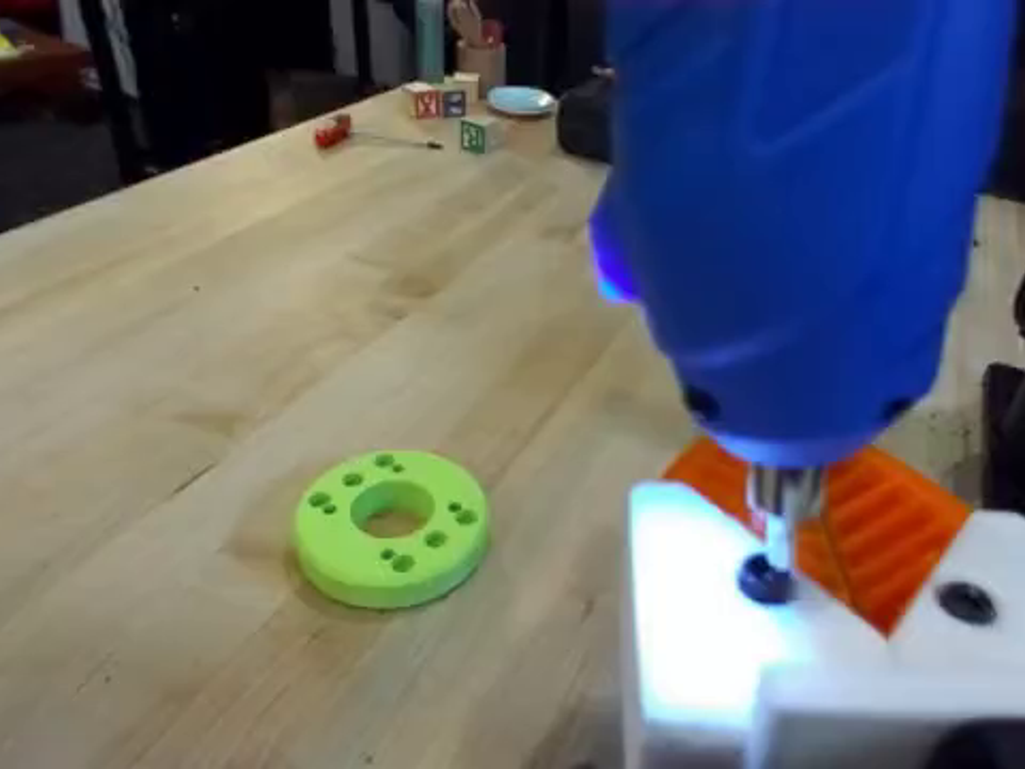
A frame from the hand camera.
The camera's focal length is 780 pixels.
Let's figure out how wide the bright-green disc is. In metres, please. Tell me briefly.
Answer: 0.086 metres or so.
